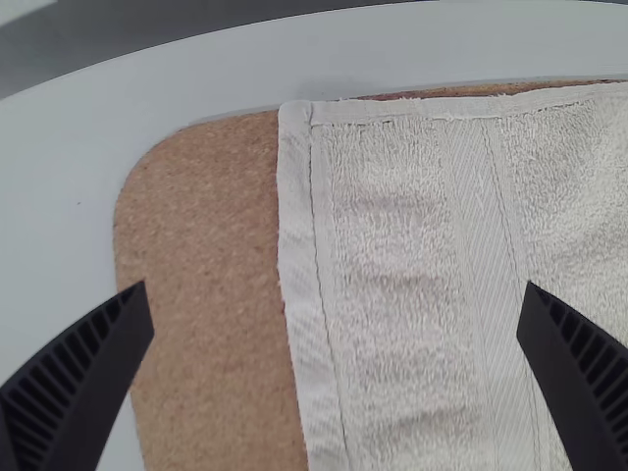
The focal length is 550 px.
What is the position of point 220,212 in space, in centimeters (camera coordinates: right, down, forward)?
(-4.4, -1.2, 19.7)

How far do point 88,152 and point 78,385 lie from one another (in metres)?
0.145

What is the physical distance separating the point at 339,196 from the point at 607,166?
11.6cm

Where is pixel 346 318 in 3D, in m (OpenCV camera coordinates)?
(0.003, 0.026, 0.188)

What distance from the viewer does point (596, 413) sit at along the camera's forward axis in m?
0.087

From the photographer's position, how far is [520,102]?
208mm

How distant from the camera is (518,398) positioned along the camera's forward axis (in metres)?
0.182

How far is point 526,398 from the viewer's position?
182 mm

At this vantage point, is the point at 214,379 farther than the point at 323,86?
No

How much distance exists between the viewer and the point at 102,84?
21.2 centimetres

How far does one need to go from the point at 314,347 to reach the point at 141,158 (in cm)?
10.1

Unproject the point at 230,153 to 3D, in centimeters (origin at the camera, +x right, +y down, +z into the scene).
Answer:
(-4.1, -3.5, 20.2)

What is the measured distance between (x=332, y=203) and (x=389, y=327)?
4.9cm

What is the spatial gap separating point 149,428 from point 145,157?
106 mm

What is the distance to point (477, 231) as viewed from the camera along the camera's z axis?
19.5 centimetres

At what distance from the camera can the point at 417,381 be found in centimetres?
18.3

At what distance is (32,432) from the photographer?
7.3 cm

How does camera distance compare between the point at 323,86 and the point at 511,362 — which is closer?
the point at 511,362

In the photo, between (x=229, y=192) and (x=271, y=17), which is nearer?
(x=229, y=192)

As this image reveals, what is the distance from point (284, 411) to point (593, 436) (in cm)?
11.8

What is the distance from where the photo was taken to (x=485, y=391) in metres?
0.182
